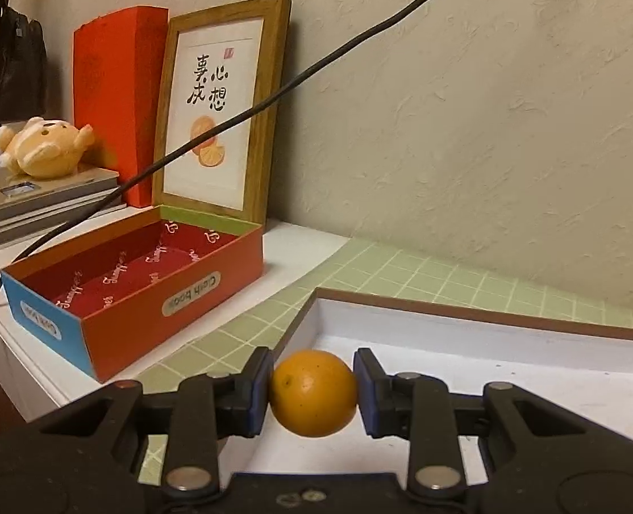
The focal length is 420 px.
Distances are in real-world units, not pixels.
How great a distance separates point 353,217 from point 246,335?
0.971ft

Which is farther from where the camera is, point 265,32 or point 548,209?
point 265,32

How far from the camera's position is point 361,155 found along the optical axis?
0.57 m

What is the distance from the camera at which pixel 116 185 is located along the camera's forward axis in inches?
27.61

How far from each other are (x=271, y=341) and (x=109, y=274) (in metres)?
0.24

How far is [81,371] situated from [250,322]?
0.16 meters

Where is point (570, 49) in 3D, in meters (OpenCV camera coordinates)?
(0.292, -0.239, 0.380)

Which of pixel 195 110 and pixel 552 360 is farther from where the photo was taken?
pixel 195 110

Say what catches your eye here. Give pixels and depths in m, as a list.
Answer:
- plush toy [41, 147]: 0.613 m
- red upright packet [118, 99]: 0.661 m
- round orange fruit [312, 393]: 0.129 m
- green checked tablecloth [439, 281]: 0.462 m
- white-lined shallow box [609, 386]: 0.289 m
- open red carton [144, 295]: 0.317 m

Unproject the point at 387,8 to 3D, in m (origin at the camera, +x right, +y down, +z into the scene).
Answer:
(0.092, -0.324, 0.479)

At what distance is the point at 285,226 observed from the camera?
24.96 inches

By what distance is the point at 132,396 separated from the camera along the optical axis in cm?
9.1

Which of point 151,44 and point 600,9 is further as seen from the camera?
point 151,44

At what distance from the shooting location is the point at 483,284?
453 millimetres

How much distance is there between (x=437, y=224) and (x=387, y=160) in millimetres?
108

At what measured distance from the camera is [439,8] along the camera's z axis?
44.5 centimetres

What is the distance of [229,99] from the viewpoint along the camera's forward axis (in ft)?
1.92

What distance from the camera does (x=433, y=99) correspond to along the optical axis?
49.2cm
